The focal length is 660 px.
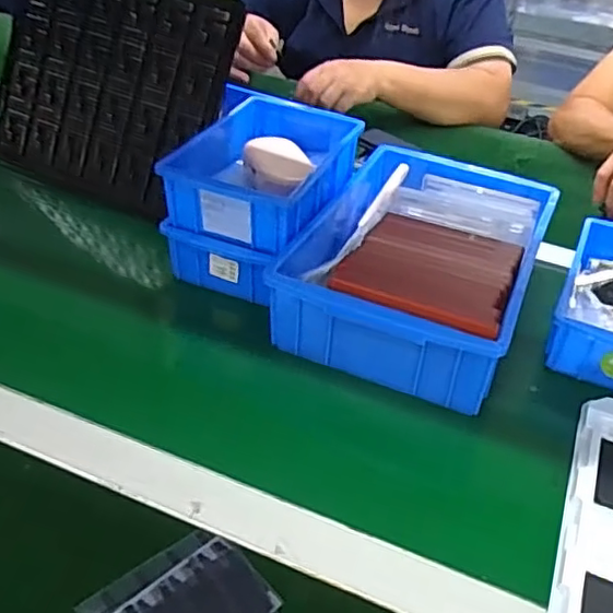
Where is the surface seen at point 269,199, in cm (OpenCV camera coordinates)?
(-3.1, -9.3, 57.5)

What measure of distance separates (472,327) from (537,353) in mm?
158

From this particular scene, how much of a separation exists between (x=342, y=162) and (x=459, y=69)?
1.441ft

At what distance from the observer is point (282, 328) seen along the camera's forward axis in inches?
22.72

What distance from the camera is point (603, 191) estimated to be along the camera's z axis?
75.8 cm

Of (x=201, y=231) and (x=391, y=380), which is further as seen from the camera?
(x=201, y=231)

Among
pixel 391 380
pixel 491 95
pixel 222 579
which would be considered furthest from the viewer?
pixel 491 95

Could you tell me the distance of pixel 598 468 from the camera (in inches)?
19.19

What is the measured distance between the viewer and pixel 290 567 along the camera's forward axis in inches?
16.93

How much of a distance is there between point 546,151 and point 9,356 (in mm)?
788

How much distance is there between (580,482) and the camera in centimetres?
47.5

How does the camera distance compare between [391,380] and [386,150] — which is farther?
[386,150]

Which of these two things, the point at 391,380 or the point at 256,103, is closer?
the point at 391,380

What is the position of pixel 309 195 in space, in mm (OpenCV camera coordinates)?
(4, -102, 608)

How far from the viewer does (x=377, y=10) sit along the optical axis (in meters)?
1.061

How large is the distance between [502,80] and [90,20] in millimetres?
600

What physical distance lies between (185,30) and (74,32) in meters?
0.141

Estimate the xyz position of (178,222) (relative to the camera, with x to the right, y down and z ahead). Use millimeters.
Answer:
(-119, -79, 628)

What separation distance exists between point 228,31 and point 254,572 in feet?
1.811

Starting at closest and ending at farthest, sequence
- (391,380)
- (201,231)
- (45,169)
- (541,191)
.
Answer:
(391,380)
(201,231)
(541,191)
(45,169)

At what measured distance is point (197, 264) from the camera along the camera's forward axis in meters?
0.640

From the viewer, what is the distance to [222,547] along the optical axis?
0.435m

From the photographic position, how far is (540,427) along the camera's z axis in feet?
2.020
